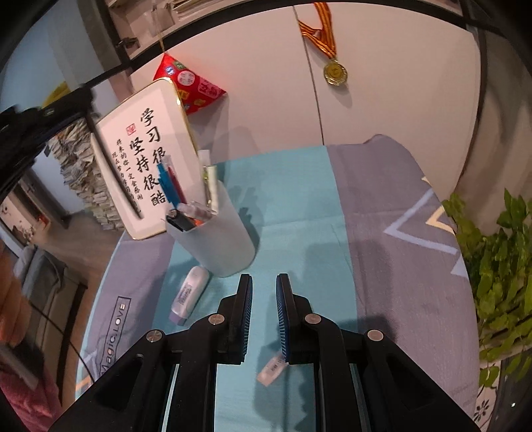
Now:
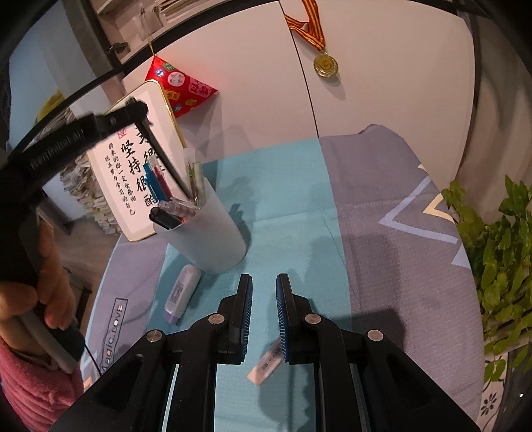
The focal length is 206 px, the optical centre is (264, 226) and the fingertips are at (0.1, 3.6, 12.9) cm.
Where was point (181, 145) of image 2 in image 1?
[192, 146]
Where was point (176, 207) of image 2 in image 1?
[194, 210]
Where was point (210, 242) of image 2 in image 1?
[222, 245]
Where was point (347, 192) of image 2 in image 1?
[354, 201]
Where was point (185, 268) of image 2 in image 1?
[193, 269]
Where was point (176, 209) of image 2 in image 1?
[194, 212]
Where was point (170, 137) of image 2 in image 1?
[181, 138]
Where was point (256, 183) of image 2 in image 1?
[265, 187]
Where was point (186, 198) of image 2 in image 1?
[198, 200]
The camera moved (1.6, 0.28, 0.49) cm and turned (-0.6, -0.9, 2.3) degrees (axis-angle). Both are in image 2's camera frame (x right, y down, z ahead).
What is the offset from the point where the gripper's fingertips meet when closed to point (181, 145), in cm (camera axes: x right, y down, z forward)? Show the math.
In image 1: (192, 146)
Lens distortion: too large to triangulate
Depth by eye ≈ 27.0 cm
Right of the camera ≈ -12.3 cm
Down from the camera ≈ -12.1 cm
From the fingertips = (right, down, depth) - fingertips = (-12.3, -12.1, 27.0) - (0.1, 3.6, 12.9) = (-12.4, -15.7, 14.1) cm
Would closing now pinch that exact spot? no
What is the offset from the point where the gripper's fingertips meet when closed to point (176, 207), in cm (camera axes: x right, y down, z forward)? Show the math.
In image 1: (194, 210)
Lens distortion: too large to triangulate
Depth by eye ≈ 15.1 cm
Right of the camera ≈ -6.9 cm
Down from the camera ≈ -1.5 cm
From the fingertips = (right, down, depth) - fingertips = (-6.9, -1.5, 15.1) - (0.1, 3.6, 12.9) = (-7.0, -5.1, 2.2) cm
Would closing now pinch that exact spot? no
